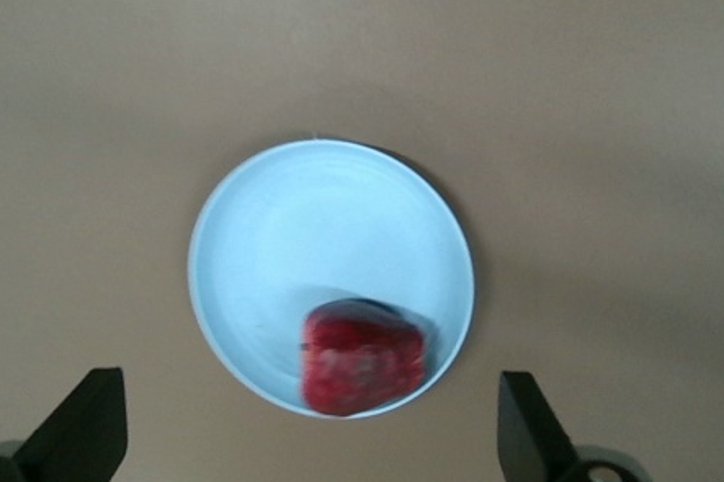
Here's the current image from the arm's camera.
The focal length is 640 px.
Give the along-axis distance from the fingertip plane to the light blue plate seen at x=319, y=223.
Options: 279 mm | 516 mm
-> 279 mm
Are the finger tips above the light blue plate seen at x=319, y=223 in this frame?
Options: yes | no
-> no
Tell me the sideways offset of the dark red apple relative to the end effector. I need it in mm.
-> 18 mm to the right
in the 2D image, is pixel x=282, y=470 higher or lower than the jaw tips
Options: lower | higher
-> lower
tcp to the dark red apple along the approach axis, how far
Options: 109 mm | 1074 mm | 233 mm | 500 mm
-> 233 mm
